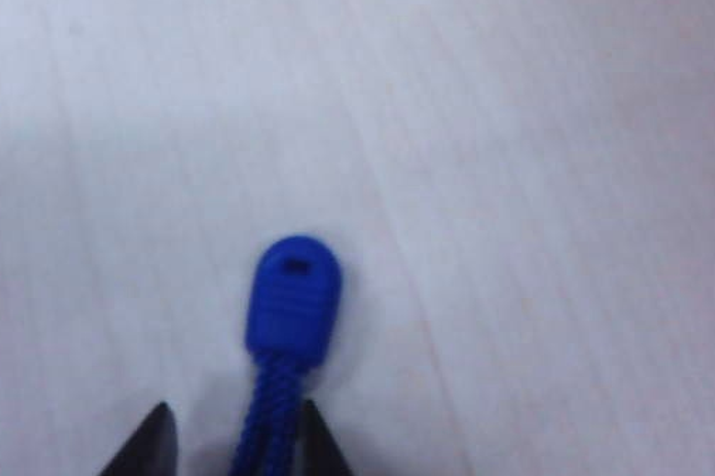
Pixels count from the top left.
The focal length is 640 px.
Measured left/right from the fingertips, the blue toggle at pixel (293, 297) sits 7 mm to the right.
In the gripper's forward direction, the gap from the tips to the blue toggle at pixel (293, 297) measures 15 mm.
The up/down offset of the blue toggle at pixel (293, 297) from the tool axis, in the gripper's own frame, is 8 mm up.
